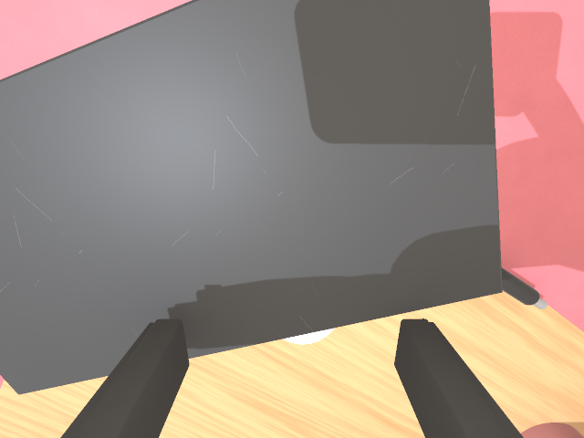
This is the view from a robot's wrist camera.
What's the left/right, up/down, in/out move that gets the jaws onto the box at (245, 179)? (Unit: m)

0.012 to the left; 0.049 up; 0.004 forward

Side of the plug with respect to the end effector: left or right?

right

is the point at (506, 124) on the gripper's right side

Yes.

what's the forward distance to the plug from the fingertips along the gripper's axis
(Unit: m) Leave out the unit.

0.062

how far is the point at (211, 394) off the gripper centerline, left or right? (Unit: m)

0.060 to the left

How far does the hand need to go straight ahead to be even with the point at (211, 394)? (Unit: m) Leave out the unit.

0.083

Please tell me the depth of the point at (506, 124) as seen from the camera. (Unit: m) Leave out the unit.

0.128

How far left or right should I steer the arm to line up with the point at (98, 289)? (Unit: m)

0.059 to the left

